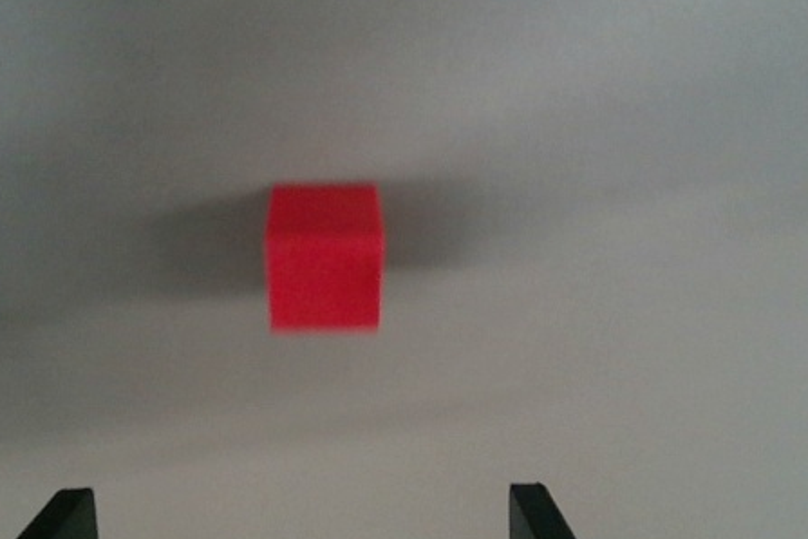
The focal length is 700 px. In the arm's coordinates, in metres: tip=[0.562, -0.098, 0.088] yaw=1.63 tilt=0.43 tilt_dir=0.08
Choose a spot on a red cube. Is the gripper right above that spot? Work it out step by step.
Red cube: pixel (324, 230)
Where the gripper would land: (312, 319)
Error right in the image ~ 0.005 m
Error up in the image ~ 0.028 m
Image right, in the arm's axes = (cos(yaw), sin(yaw)) = (cos(1.63), sin(1.63)) = (-0.059, 0.998)
Image up, in the arm's axes = (-sin(yaw), cos(yaw)) = (-0.998, -0.059)
Move = error right * image right + error up * image up = 0.005 * (-0.059, 0.998) + 0.028 * (-0.998, -0.059) = (-0.028, 0.003) m
Goal = tip + move = (0.562, -0.098) + (-0.028, 0.003) = (0.534, -0.095) m
Distance to move = sqrt((-0.028)**2 + 0.003**2) = 0.028 m
Lined up (within 0.02 m)? 0.028 >= 0.02, so no
